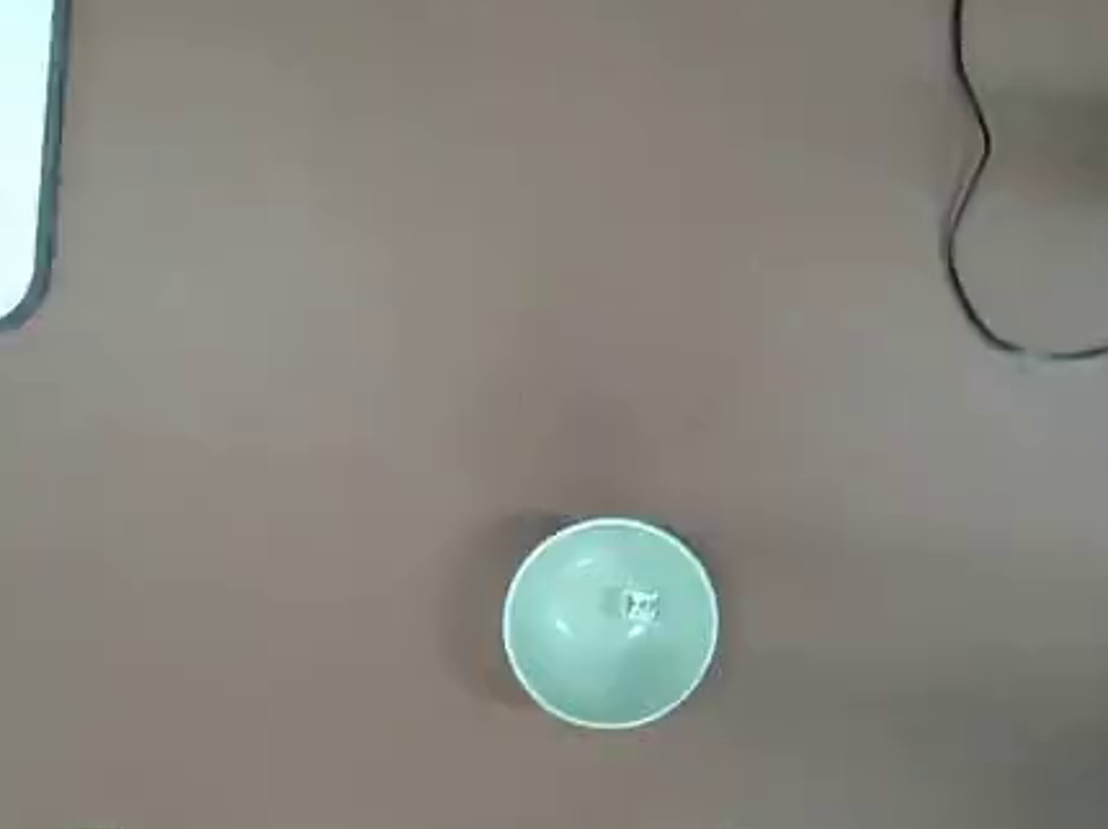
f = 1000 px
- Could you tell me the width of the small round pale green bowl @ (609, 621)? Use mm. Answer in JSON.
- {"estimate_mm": 124}
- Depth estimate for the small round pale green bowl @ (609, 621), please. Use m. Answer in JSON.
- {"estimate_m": 0.604}
